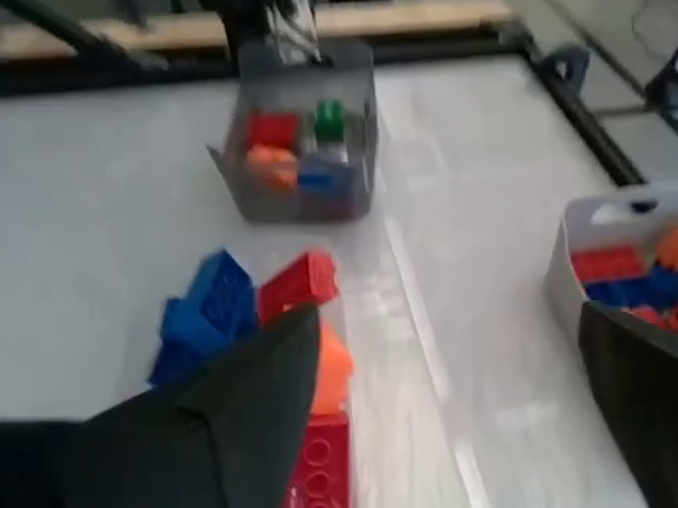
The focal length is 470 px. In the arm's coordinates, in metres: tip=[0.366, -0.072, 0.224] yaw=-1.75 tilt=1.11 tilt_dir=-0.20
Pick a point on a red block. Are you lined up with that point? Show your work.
Red block: at (303, 285)
Where the gripper would land, going straight down: below the image
Offset right in the image ≈ -0.069 m
Offset up in the image ≈ 0.127 m
Image right, in the arm's axes = (cos(yaw), sin(yaw)) = (cos(-1.75), sin(-1.75)) = (-0.178, -0.984)
Image up, in the arm's axes = (-sin(yaw), cos(yaw)) = (0.984, -0.178)
Move = offset right · image right + offset up · image up = -0.069 · (-0.178, -0.984) + 0.127 · (0.984, -0.178) = (0.137, 0.045) m
New position = tip + move = (0.366, -0.072) + (0.137, 0.045) = (0.503, -0.027) m
Distance to move = √(0.137² + 0.045²) = 0.144 m
Lined up (within 0.02 m)? 0.144 ≥ 0.02, so no
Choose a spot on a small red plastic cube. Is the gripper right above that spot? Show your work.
Small red plastic cube: at (319, 485)
Where the gripper would land, going straight down: below the image
Offset right in the image ≈ -0.047 m
Offset up in the image ≈ 0.012 m
Image right, in the arm's axes = (cos(yaw), sin(yaw)) = (cos(-1.75), sin(-1.75)) = (-0.178, -0.984)
Image up, in the arm's axes = (-sin(yaw), cos(yaw)) = (0.984, -0.178)
Move = offset right · image right + offset up · image up = -0.047 · (-0.178, -0.984) + 0.012 · (0.984, -0.178) = (0.020, 0.044) m
New position = tip + move = (0.366, -0.072) + (0.020, 0.044) = (0.386, -0.028) m
Distance to move = √(0.020² + 0.044²) = 0.048 m
Lined up (within 0.02 m)? 0.048 ≥ 0.02, so no
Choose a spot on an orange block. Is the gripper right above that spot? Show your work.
Orange block: at (335, 362)
Where the gripper would land, going straight down: below the image
Offset right in the image ≈ -0.041 m
Offset up in the image ≈ 0.064 m
Image right, in the arm's axes = (cos(yaw), sin(yaw)) = (cos(-1.75), sin(-1.75)) = (-0.178, -0.984)
Image up, in the arm's axes = (-sin(yaw), cos(yaw)) = (0.984, -0.178)
Move = offset right · image right + offset up · image up = -0.041 · (-0.178, -0.984) + 0.064 · (0.984, -0.178) = (0.070, 0.029) m
New position = tip + move = (0.366, -0.072) + (0.070, 0.029) = (0.436, -0.043) m
Distance to move = √(0.070² + 0.029²) = 0.076 m
Lined up (within 0.02 m)? 0.076 ≥ 0.02, so no
